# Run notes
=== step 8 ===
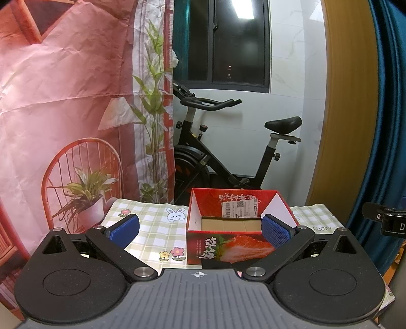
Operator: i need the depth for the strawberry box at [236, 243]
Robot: approximately 45 cm
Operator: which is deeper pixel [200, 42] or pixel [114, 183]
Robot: pixel [200, 42]
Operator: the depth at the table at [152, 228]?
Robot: approximately 63 cm
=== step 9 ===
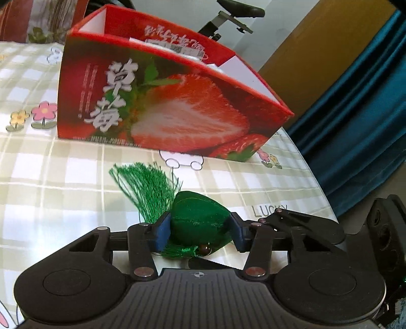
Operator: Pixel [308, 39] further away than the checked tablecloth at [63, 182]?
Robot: yes
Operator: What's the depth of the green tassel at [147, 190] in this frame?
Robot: approximately 20 cm
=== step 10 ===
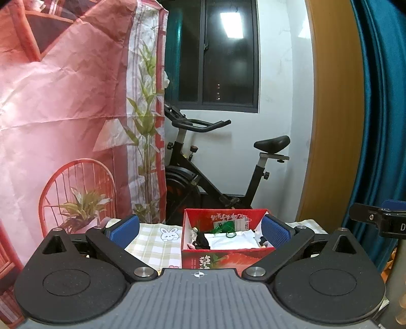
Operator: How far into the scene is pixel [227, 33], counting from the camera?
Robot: approximately 138 cm
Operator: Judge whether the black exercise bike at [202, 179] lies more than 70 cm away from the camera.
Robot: yes
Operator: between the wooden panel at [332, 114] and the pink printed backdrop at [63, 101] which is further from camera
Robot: the wooden panel
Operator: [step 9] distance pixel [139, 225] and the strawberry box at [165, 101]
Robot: approximately 13 cm
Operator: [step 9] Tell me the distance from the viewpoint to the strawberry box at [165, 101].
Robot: approximately 19 cm
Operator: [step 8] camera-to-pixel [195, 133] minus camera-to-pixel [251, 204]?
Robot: approximately 67 cm
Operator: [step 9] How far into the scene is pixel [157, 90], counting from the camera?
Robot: approximately 17 cm
